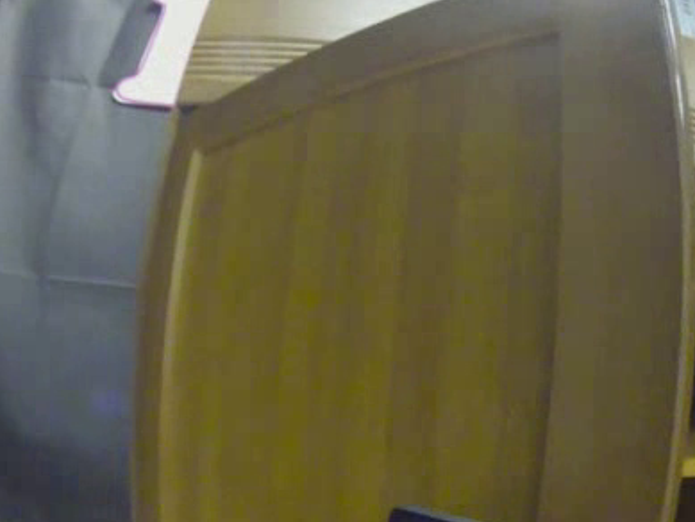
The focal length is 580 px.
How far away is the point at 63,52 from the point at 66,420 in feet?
0.989

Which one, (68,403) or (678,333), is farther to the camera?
(68,403)

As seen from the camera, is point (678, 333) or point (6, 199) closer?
point (678, 333)

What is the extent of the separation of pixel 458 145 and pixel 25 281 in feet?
1.044

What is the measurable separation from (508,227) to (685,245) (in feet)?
0.103

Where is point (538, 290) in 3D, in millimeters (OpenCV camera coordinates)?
(32, 5, 91)

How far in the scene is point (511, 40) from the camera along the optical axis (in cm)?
10.4

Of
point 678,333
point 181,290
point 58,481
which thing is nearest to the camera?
point 678,333

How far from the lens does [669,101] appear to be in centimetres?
7.9

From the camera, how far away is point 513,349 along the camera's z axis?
0.091 m

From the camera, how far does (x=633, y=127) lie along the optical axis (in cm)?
8.3

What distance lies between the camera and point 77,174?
353 mm

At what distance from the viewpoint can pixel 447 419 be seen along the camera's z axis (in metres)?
0.096

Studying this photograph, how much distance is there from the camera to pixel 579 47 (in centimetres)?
9.4

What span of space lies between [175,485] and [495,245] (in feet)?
0.358

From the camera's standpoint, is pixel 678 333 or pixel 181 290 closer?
pixel 678 333

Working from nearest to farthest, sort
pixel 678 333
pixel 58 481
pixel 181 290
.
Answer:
pixel 678 333 < pixel 181 290 < pixel 58 481

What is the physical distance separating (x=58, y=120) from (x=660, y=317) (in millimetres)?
401

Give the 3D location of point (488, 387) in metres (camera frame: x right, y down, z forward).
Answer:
(0.024, 0.024, 0.092)

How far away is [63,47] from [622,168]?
16.98 inches

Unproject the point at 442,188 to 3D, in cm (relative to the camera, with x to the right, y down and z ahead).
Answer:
(1.8, -1.6, 10.7)

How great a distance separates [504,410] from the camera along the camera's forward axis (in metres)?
0.090

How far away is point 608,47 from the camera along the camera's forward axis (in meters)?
0.089
